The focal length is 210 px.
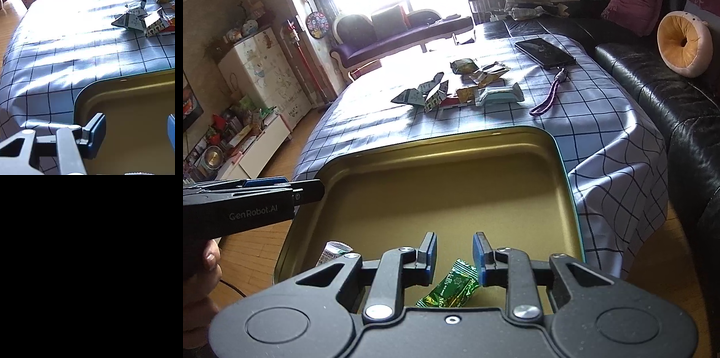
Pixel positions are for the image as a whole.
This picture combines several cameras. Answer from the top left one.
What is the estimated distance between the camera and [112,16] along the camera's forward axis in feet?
1.550

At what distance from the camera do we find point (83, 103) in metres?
0.287

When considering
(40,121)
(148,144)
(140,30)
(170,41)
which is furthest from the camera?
(140,30)

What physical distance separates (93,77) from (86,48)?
8.4cm

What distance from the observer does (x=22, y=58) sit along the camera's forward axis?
43.6 cm

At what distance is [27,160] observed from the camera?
0.078 m

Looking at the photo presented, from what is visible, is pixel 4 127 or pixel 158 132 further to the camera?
pixel 4 127

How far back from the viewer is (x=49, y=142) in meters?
0.097

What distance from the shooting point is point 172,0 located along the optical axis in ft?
1.522

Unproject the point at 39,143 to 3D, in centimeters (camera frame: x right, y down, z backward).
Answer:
(-2.3, 2.6, -9.7)

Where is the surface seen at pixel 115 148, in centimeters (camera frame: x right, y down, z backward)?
(3.2, 7.4, -25.0)

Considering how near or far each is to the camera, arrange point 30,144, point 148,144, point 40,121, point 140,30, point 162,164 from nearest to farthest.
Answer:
point 30,144 < point 162,164 < point 148,144 < point 40,121 < point 140,30

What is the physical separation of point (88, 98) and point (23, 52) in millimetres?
233

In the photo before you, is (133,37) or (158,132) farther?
(133,37)

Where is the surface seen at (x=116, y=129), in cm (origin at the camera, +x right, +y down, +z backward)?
(3.5, 5.4, -26.7)

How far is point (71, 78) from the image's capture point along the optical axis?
1.195 ft

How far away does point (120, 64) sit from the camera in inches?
14.15

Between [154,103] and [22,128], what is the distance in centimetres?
21.2

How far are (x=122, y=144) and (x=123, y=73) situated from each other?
13.1 cm

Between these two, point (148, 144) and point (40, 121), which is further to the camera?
point (40, 121)

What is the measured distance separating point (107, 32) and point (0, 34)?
1.865 meters

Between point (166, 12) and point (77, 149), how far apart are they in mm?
448

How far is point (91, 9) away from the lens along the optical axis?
20.41 inches
